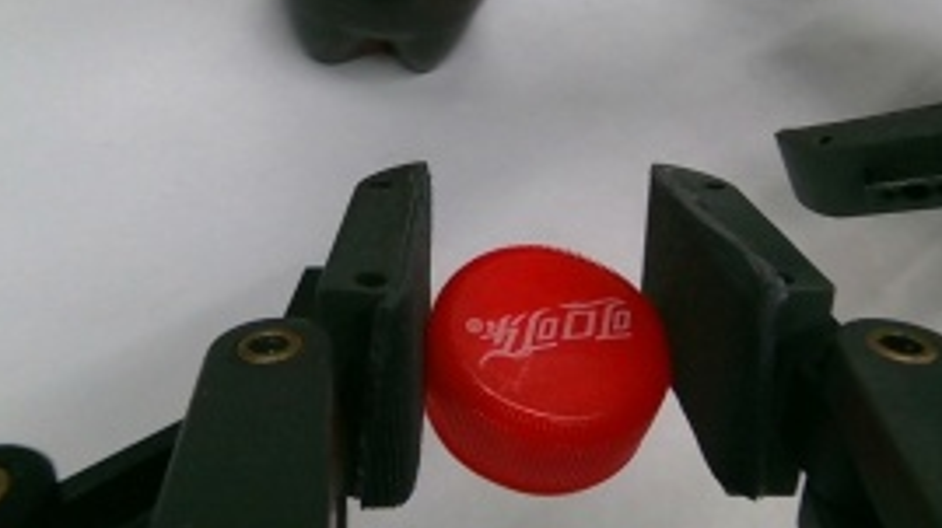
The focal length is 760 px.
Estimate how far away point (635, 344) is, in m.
0.097
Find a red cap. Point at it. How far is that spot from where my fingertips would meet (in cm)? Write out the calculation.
Where the fingertips would meet: at (554, 237), depth ≈ 11.2 cm
Red cap: at (544, 344), depth ≈ 9.6 cm
Ahead = object depth - fingertip depth = 9.6 - 11.2 = -1.6 cm
Right of the fingertips ≈ -0.3 cm
Down from the fingertips ≈ 1.3 cm
Total distance = √(ahead² + right² + down²) = √((-1.6)² + (-0.3)² + 1.3²) = 2.1 cm
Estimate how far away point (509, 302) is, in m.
0.099
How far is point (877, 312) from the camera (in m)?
0.196
